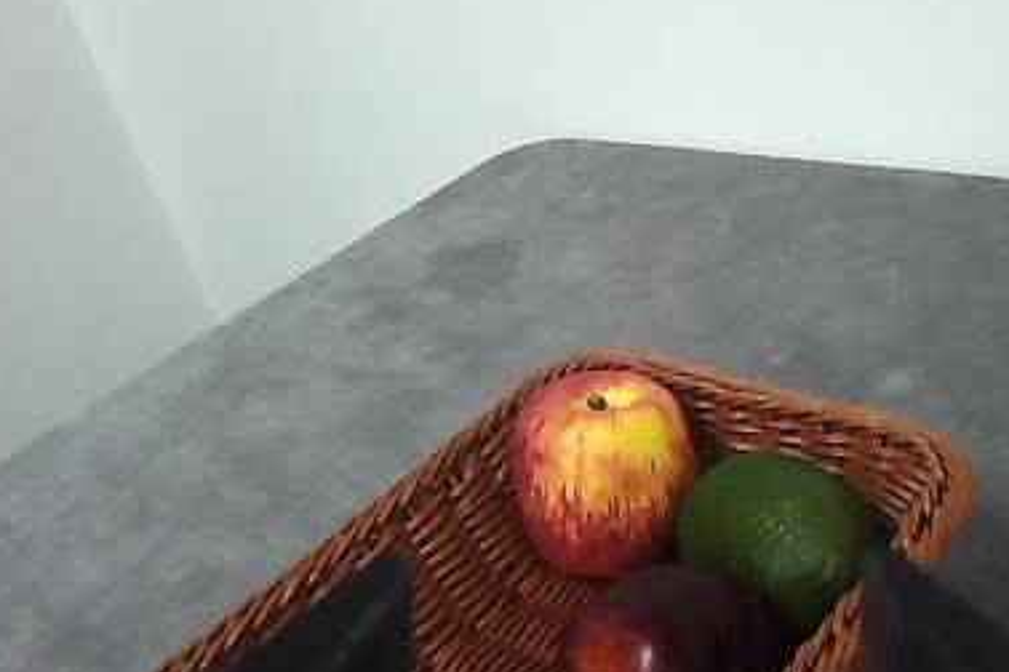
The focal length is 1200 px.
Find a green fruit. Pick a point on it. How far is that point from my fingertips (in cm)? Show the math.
Where the fingertips would meet: pixel (639, 588), depth ≈ 12.3 cm
Green fruit: pixel (778, 524), depth ≈ 38.1 cm
Forward = object depth - fingertip depth = 38.1 - 12.3 = 25.8 cm
Right of the fingertips ≈ 4.6 cm
Down from the fingertips ≈ 4.1 cm
Distance = √(forward² + right² + down²) = √(25.8² + 4.6² + 4.1²) = 26.5 cm
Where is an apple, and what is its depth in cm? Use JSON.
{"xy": [671, 652], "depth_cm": 34.2}
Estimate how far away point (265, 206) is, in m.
1.226
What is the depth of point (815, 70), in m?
0.742
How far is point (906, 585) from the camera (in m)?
0.111
